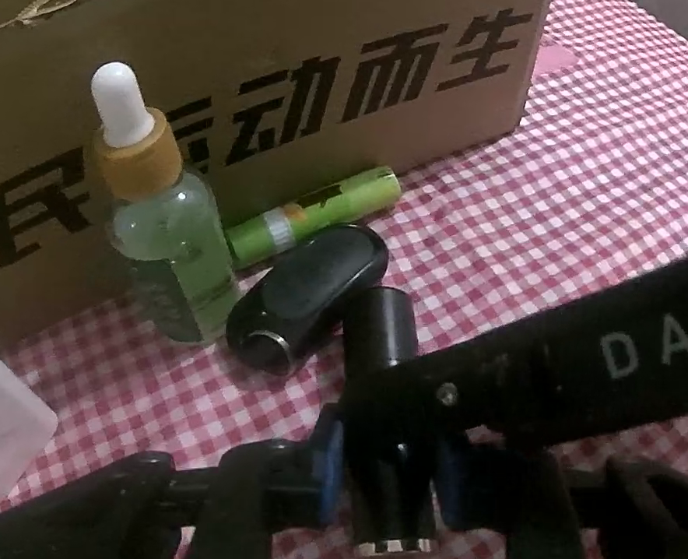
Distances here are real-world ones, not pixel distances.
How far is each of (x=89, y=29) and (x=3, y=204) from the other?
0.058 meters

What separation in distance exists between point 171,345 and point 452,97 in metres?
0.137

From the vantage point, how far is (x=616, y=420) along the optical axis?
0.245 feet

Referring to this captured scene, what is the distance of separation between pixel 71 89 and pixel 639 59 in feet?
0.982

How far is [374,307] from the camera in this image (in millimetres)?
170

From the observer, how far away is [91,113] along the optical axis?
0.143 m

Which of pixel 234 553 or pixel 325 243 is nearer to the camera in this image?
pixel 234 553

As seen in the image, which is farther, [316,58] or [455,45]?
[455,45]

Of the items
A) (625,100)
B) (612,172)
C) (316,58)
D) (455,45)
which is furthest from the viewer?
(625,100)

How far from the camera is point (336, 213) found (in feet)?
0.684

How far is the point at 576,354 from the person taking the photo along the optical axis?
0.077 m

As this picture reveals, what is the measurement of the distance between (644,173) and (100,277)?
0.756ft

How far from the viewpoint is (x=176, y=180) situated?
0.479 feet

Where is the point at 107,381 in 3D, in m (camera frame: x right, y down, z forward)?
(-0.081, 0.034, 0.184)

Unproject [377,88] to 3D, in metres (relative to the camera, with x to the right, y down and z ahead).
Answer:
(0.011, -0.065, 0.189)

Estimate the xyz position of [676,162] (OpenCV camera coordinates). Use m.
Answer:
(0.158, -0.057, 0.241)

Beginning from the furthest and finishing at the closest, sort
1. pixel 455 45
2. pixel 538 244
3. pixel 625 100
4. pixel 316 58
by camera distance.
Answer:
pixel 625 100 > pixel 538 244 > pixel 455 45 > pixel 316 58

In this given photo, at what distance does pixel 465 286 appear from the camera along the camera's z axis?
20.1 cm

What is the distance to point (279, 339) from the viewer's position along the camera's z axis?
0.569 ft

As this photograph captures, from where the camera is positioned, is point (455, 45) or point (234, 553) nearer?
point (234, 553)

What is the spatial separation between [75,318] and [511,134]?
199 millimetres

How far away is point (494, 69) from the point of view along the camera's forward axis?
209 mm

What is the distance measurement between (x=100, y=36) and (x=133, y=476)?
0.339 ft
